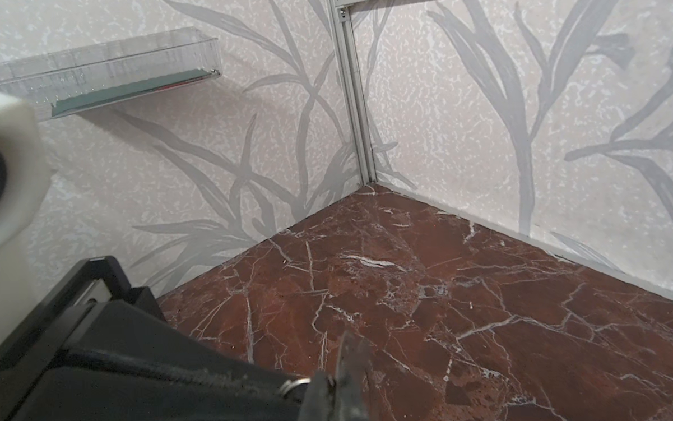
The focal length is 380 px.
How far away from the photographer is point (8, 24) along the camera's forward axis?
514 millimetres

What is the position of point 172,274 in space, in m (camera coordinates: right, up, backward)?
(-0.325, -0.115, -0.755)

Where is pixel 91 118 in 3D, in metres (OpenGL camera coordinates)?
(-0.406, 0.144, -0.605)

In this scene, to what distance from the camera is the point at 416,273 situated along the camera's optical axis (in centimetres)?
59.5

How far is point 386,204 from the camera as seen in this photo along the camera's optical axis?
78.3 cm

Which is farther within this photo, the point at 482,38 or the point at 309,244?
the point at 309,244

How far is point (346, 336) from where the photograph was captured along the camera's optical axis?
1.714ft

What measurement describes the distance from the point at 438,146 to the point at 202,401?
685mm

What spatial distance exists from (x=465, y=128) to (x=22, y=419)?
666 mm

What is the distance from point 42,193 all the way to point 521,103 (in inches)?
23.58

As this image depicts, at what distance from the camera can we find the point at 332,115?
857 millimetres

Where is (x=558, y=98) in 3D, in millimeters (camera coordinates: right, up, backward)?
(305, 145, -514)

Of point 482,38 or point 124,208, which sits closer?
point 482,38

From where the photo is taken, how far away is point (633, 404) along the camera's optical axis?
38.0 cm

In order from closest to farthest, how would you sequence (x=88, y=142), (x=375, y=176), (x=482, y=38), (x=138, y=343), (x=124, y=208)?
(x=138, y=343)
(x=482, y=38)
(x=88, y=142)
(x=124, y=208)
(x=375, y=176)

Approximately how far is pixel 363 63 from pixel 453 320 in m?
0.53

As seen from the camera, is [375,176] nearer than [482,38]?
No

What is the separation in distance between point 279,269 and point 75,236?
350mm

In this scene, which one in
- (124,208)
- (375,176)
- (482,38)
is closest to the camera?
(482,38)

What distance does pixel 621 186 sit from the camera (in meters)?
0.50

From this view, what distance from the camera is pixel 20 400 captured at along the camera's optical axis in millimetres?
101

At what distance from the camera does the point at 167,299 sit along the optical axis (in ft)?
2.21

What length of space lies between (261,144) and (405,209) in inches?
12.63
